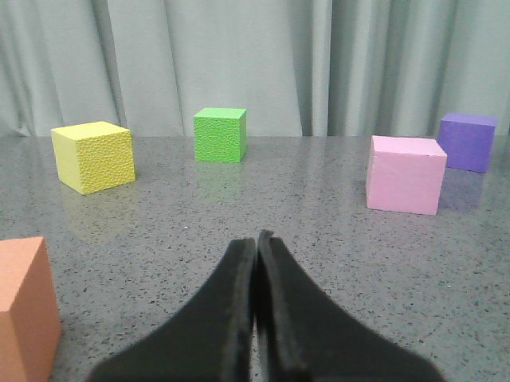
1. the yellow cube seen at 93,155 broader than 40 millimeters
yes
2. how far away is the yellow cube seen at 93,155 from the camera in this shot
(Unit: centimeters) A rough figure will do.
40 centimeters
